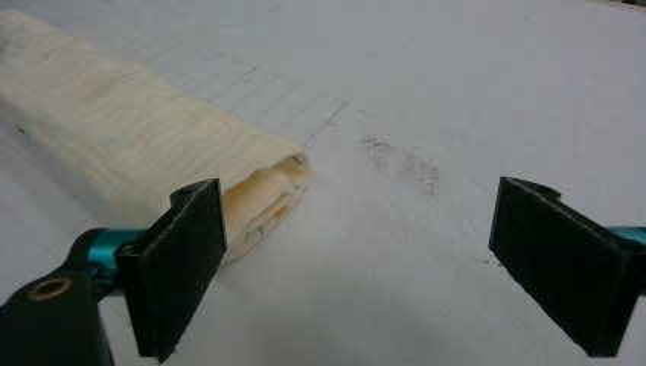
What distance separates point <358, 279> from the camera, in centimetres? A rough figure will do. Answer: 14 cm
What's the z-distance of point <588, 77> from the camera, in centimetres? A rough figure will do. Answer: 23 cm
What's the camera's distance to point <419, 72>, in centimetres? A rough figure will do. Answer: 24 cm
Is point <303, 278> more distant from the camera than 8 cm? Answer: yes
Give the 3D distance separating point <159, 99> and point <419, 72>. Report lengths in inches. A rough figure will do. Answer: 7 in
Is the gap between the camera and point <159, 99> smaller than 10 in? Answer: yes
